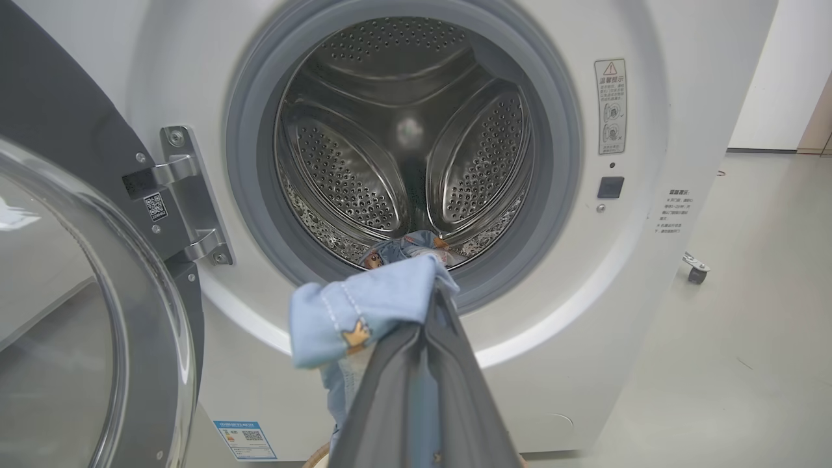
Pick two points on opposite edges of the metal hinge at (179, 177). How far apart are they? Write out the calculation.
Physical size ≈ 11.7 cm
Edge pixels: (164, 127), (204, 257)
Size in the image = √((204 - 164)² + (257 - 127)²) = 136 px
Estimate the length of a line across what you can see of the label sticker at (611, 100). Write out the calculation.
Physical size ≈ 8.0 cm
Edge pixels: (609, 59), (614, 152)
Size in the image = √((614 - 609)² + (152 - 59)²) = 93 px
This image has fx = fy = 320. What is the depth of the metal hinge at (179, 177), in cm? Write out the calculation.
Distance from the camera = focal length · physical size / size in the image = 320 · 11.7 / 136 = 27.5 cm
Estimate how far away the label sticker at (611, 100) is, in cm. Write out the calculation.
Distance from the camera = focal length · physical size / size in the image = 320 · 8.0 / 93 = 27.5 cm
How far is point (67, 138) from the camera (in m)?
0.177
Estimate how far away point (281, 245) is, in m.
0.330
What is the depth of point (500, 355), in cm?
40.3
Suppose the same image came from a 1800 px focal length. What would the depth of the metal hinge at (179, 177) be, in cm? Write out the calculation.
Distance from the camera = focal length · physical size / size in the image = 1800 · 11.7 / 136 = 154.9 cm
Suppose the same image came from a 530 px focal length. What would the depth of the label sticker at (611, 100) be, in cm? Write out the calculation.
Distance from the camera = focal length · physical size / size in the image = 530 · 8.0 / 93 = 45.6 cm
